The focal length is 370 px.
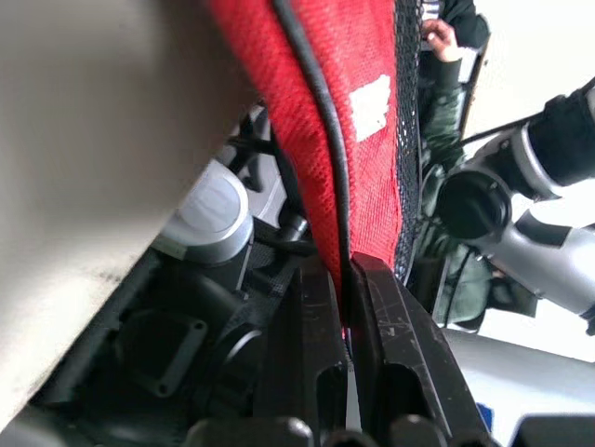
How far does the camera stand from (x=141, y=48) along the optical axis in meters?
0.090

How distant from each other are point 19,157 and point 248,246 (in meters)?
0.274

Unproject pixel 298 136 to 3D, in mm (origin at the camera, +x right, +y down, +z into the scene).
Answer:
(0, -18, 72)

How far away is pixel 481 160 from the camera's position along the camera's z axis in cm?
29.1

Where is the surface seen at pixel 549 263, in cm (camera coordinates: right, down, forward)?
(19.2, 2.8, 27.9)

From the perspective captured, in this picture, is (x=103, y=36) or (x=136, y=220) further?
(x=136, y=220)

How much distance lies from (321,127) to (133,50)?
0.055 m

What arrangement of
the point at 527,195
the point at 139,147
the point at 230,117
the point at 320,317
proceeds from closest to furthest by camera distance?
the point at 320,317 → the point at 139,147 → the point at 230,117 → the point at 527,195

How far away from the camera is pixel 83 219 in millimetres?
89

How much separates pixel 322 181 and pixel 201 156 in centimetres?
5.7

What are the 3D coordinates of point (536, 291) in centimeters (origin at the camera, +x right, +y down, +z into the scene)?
(19.6, 5.4, 30.1)

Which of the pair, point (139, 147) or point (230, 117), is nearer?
point (139, 147)

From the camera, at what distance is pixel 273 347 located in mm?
66

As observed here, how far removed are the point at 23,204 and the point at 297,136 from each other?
59mm

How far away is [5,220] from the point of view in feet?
0.240

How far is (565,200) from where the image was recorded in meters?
0.293

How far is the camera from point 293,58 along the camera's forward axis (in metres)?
0.063

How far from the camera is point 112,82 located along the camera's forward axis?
0.086 m

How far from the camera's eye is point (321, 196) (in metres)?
0.077

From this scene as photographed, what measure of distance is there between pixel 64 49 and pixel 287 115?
49 mm

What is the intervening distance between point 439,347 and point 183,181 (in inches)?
3.37

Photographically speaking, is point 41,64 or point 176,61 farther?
point 176,61

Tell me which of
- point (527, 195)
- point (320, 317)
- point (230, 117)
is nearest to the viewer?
point (320, 317)
